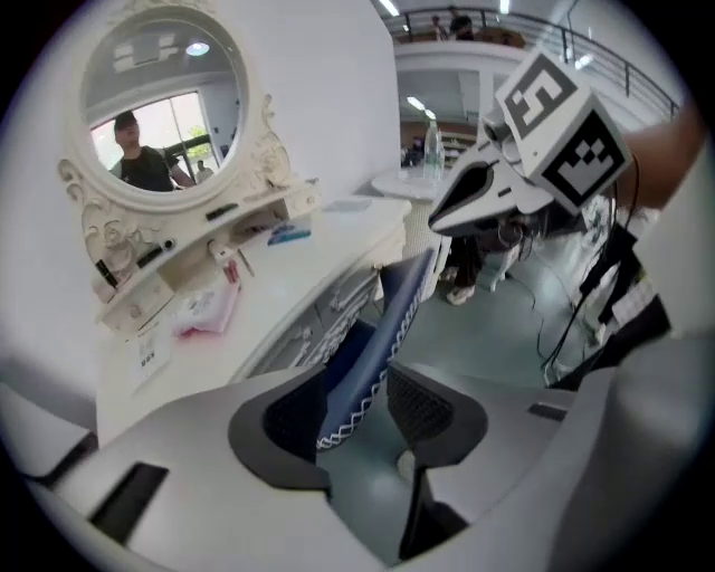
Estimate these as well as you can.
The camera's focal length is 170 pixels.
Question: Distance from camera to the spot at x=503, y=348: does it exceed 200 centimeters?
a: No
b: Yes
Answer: a

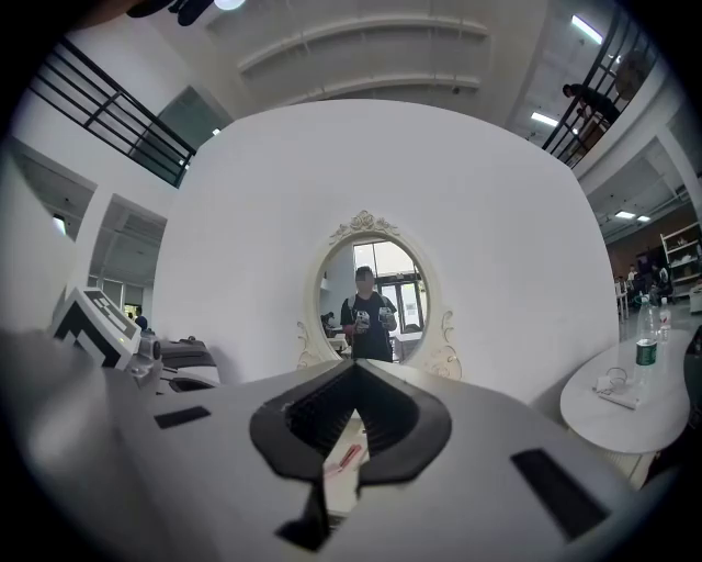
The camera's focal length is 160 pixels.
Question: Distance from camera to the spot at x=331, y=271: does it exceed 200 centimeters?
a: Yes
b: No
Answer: b

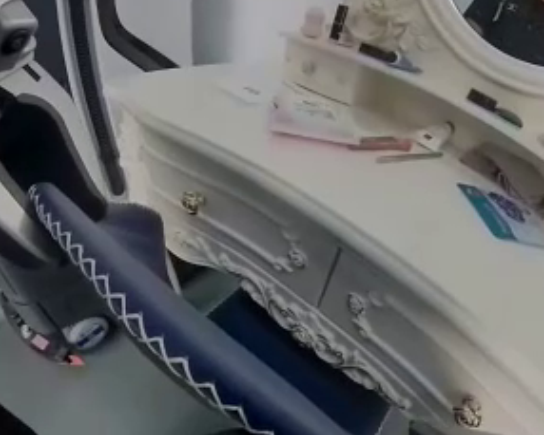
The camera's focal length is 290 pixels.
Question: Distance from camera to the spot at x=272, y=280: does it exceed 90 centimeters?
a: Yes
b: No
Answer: b

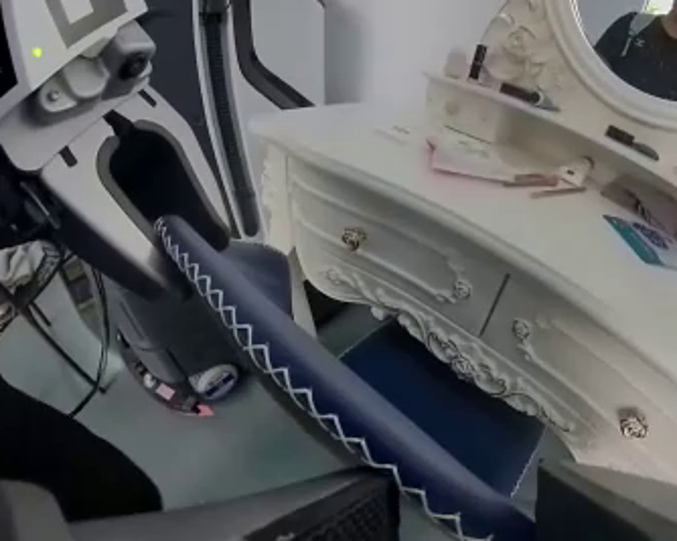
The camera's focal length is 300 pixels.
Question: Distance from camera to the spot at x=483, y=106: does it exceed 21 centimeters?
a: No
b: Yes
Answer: b

